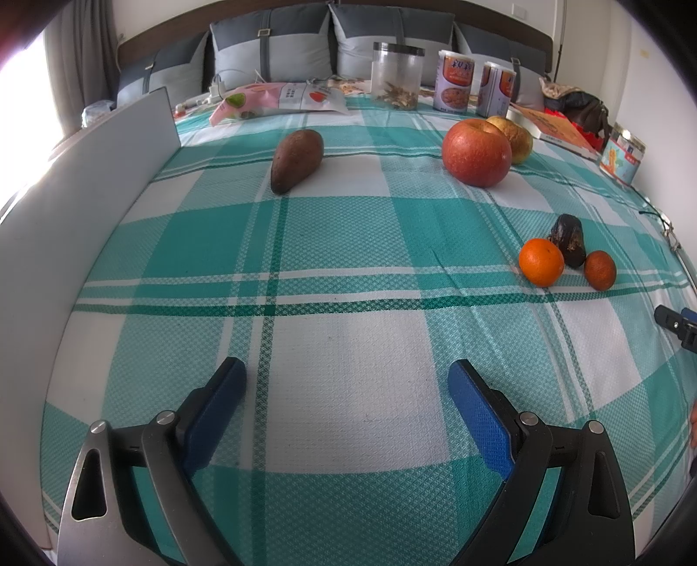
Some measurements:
- Judging from the image, how far is the point at column 547, row 380 from the plaid bedspread at pixel column 348, row 304?
- About 0.116 metres.
- Estimate the distance from the camera to the brown avocado at pixel column 296, row 160.
- It's about 0.194 metres away.
- Is it the case that the point at column 239, row 101 is closer to the camera than the point at column 339, row 60?
- yes
- Straight-line distance, the point at column 207, row 380 to the brown avocado at pixel column 296, row 160?
- My estimate is 0.168 metres.
- What's the depth to the point at column 547, row 380?
- Close to 0.106 metres.
